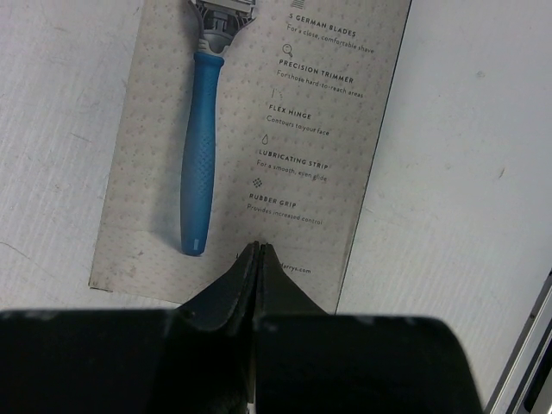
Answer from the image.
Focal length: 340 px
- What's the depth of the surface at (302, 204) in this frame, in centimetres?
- Depth: 15.0 centimetres.
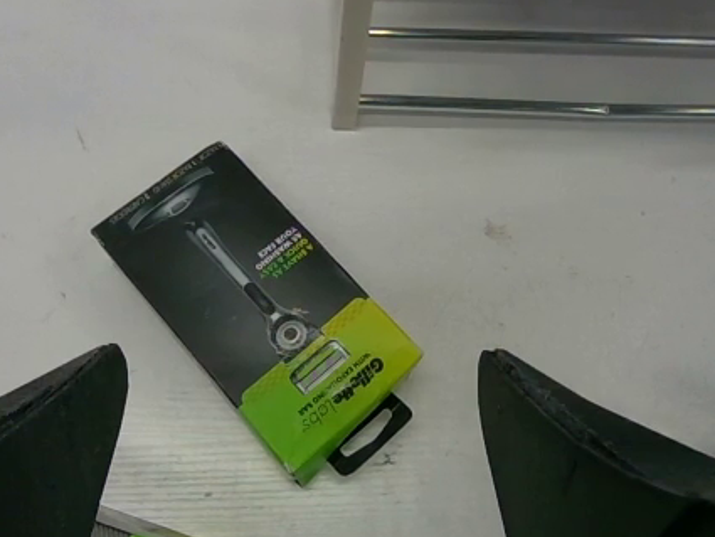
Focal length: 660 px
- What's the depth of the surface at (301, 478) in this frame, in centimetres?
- Depth: 35.3 centimetres.
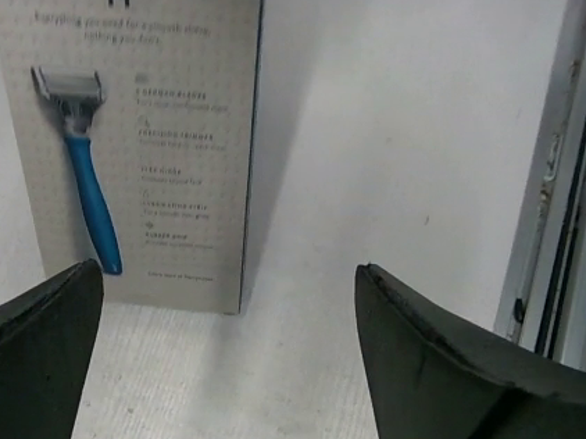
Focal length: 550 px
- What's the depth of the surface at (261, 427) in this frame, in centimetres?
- Depth: 32.1 centimetres.
